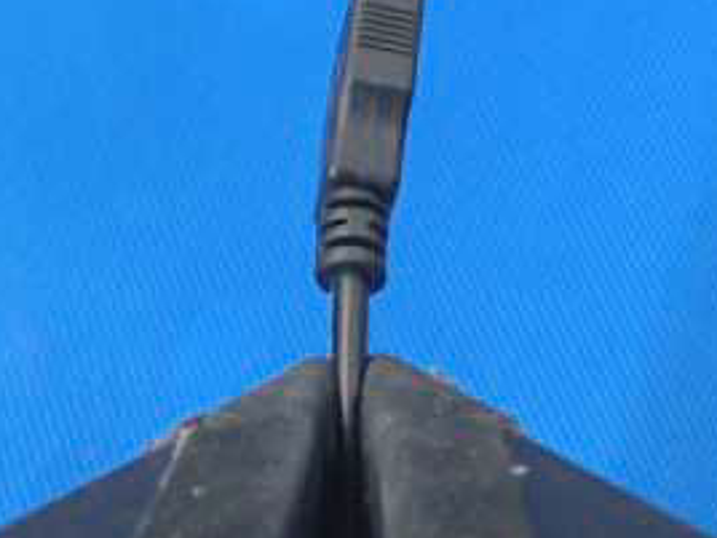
From the lens, the point at x=616, y=373 is about 25.4 cm away.
The camera is separated from the point at x=635, y=49 by 28.6 cm.
Relative to the camera, the point at x=137, y=196 sits at a depth of 26.9 cm.
The depth of the point at x=263, y=330 is 25.8 cm.
The segment joining the point at x=20, y=258 and the point at x=616, y=373 has a length of 9.1 cm.
The point at x=207, y=124 sits 27.7 cm from the camera.
